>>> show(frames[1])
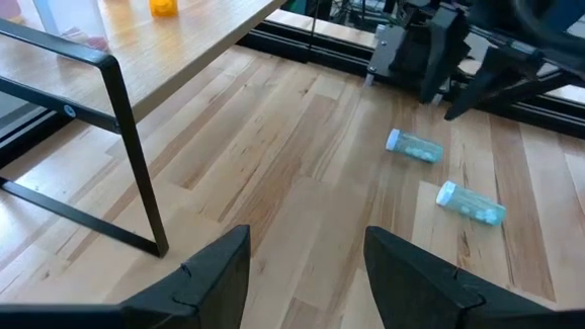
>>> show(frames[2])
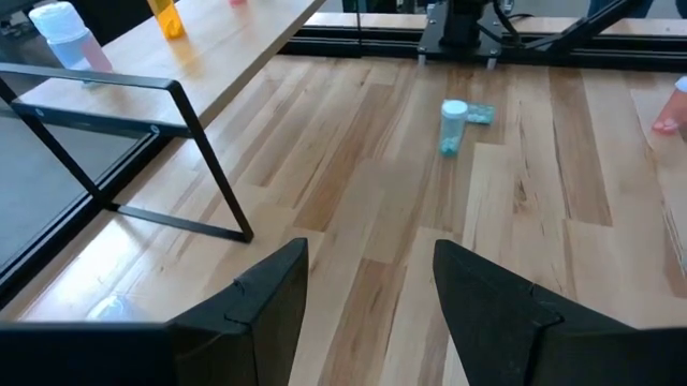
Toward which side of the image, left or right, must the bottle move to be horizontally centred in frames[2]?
Right
